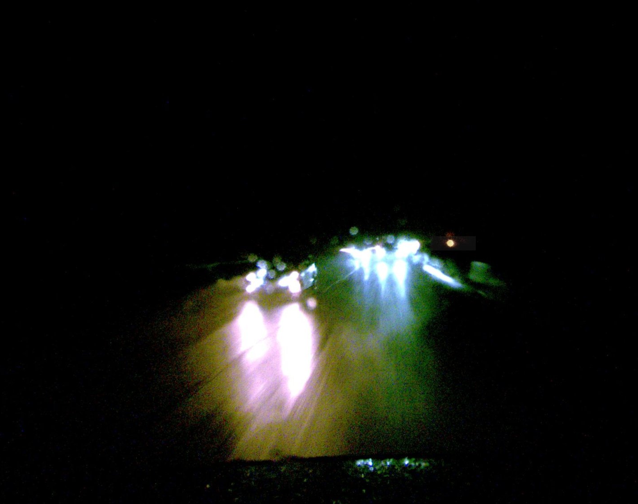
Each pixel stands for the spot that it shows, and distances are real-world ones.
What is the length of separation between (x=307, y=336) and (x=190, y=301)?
7.83 metres

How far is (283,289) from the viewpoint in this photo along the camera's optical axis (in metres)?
12.6

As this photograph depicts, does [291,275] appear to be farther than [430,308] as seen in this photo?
Yes

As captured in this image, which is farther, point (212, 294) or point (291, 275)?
point (212, 294)

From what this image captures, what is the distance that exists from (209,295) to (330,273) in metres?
10.2

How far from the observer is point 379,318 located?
9.17m

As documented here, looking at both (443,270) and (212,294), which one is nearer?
(212,294)

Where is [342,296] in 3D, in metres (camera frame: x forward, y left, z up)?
(13.58, -0.77, -1.49)

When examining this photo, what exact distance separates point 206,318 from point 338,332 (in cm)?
400

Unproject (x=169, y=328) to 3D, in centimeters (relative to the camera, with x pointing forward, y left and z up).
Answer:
(955, 325, -169)

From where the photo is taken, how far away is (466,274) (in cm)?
1461

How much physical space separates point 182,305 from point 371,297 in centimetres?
597

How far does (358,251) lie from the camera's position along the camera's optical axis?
50456mm

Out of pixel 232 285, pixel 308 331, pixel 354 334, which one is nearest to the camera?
pixel 354 334

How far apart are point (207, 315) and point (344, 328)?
437 centimetres

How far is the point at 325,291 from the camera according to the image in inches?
610

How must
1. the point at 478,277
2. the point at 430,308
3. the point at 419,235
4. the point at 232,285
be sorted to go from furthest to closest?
the point at 232,285, the point at 478,277, the point at 430,308, the point at 419,235

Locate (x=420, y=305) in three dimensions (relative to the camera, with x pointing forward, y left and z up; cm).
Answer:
(1102, -278, -148)

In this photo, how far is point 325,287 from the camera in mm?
16704

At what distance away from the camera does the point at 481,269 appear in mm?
12141

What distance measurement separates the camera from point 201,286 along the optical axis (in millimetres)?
19675

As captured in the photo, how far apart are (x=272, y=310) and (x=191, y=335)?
11.6 feet

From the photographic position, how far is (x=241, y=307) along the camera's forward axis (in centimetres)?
1227
